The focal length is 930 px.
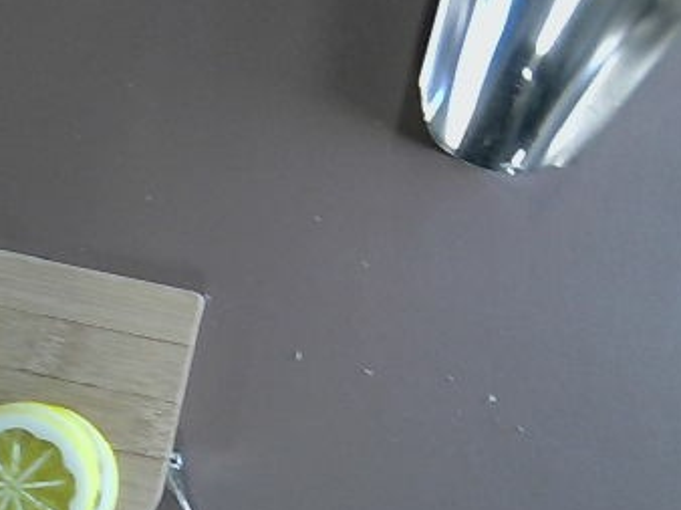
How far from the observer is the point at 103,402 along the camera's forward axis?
13.49 inches

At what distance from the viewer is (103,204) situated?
1.180 ft

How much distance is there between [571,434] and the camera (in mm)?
391

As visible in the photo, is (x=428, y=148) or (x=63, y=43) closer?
(x=63, y=43)

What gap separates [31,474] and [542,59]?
0.808 feet

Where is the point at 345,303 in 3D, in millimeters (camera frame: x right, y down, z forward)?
(2, 19, 375)

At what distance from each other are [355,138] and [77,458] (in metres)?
0.164

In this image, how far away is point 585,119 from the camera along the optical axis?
376 millimetres

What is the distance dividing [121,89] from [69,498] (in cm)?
15.8

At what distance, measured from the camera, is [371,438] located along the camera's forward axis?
377 mm

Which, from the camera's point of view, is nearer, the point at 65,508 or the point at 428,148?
the point at 65,508

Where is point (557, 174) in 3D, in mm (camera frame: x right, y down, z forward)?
(87, -32, 391)

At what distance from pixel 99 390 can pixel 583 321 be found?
0.646ft

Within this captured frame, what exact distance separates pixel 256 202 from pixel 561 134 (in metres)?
0.121

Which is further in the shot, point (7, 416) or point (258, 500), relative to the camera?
point (258, 500)

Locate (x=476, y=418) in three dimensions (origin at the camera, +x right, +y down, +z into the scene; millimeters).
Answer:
(55, 67, 384)

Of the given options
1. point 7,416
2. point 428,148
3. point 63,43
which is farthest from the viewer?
point 428,148

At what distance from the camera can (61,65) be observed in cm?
35.8

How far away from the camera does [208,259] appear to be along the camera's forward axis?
14.42 inches

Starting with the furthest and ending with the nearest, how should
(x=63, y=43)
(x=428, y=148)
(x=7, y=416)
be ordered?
(x=428, y=148) > (x=63, y=43) > (x=7, y=416)

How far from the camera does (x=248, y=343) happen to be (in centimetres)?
36.9

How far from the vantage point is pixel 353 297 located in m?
0.376

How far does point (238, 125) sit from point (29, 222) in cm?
9.0
